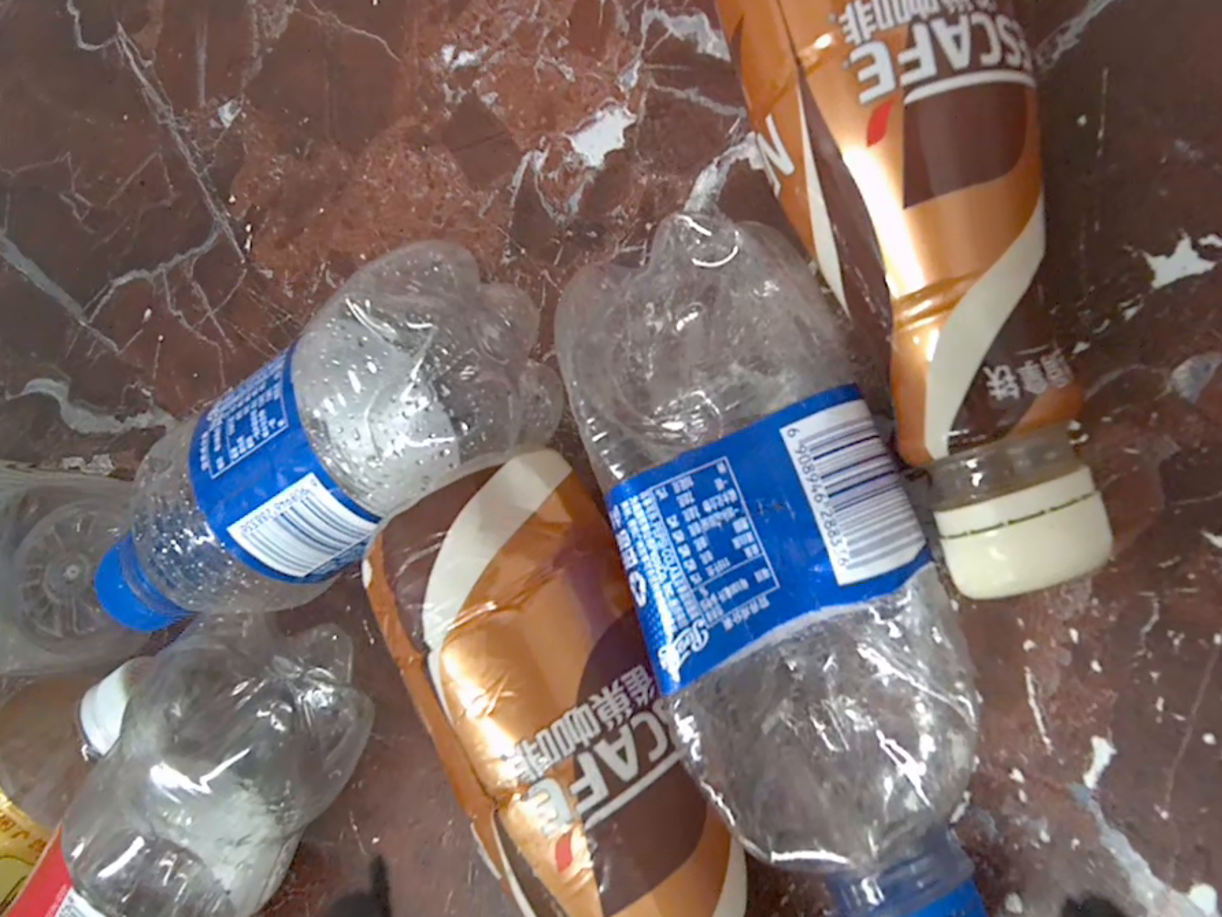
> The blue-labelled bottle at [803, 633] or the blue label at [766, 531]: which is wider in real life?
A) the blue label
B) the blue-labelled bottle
B) the blue-labelled bottle
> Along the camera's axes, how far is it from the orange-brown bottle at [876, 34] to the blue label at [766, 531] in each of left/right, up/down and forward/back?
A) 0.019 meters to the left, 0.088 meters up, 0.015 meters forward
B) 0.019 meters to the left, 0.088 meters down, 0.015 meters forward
B) 0.019 meters to the left, 0.088 meters down, 0.015 meters forward
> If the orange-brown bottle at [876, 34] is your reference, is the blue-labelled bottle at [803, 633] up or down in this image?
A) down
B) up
A) down
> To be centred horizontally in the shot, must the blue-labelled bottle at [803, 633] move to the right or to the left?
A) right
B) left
B) left
